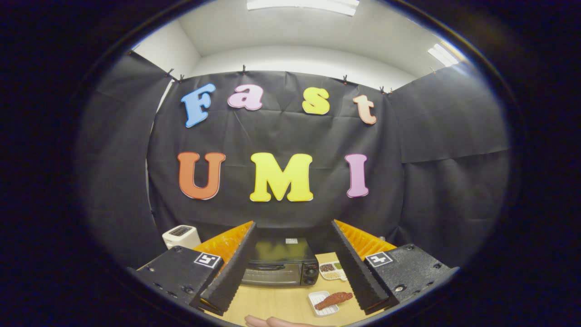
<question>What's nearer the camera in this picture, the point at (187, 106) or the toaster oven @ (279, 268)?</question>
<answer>I'd say the toaster oven @ (279, 268).</answer>
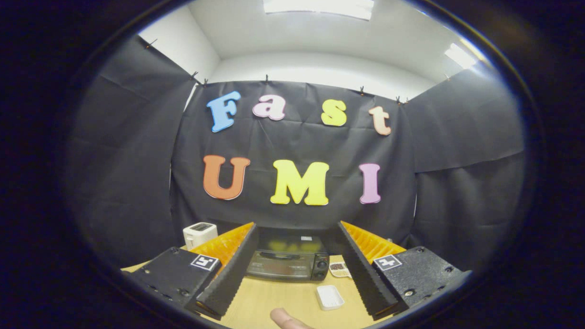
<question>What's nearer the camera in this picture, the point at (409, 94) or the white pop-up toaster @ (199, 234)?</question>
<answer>I'd say the white pop-up toaster @ (199, 234).</answer>
